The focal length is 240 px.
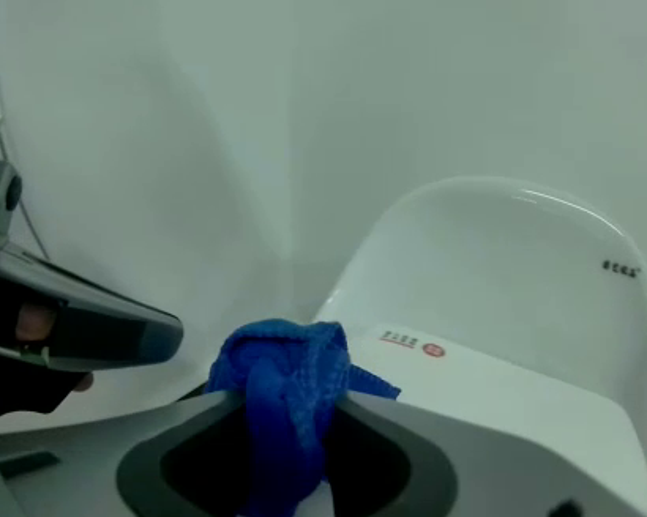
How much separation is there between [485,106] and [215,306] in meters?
0.777

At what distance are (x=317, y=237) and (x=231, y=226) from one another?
0.254 m

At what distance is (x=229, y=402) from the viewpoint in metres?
0.078

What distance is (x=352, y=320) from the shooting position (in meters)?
0.259

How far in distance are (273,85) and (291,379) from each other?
72.8 cm

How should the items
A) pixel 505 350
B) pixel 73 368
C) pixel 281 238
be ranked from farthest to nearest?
pixel 281 238
pixel 505 350
pixel 73 368

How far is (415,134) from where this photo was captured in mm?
495

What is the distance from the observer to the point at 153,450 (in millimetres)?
41

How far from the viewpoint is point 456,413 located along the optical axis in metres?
0.155

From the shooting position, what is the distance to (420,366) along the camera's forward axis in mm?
195

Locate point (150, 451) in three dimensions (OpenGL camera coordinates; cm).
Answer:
(-4.3, -5.0, -4.0)

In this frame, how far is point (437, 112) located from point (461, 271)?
1.299 ft

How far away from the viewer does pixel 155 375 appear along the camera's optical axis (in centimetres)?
45.7

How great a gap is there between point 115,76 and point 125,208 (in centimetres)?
25.2

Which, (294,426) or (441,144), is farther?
(441,144)

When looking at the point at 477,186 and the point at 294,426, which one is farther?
the point at 477,186

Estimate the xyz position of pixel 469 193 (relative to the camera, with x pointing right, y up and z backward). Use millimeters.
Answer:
(164, 73, -248)

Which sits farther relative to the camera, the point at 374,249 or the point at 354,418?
the point at 374,249

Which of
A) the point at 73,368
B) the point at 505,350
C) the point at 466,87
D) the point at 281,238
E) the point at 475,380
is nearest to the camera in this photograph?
the point at 73,368

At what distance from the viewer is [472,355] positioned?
0.204 m

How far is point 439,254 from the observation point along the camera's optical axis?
0.260 m

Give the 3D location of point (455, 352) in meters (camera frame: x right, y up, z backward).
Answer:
(0.127, -0.086, -0.206)

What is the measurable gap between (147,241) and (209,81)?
0.381 metres
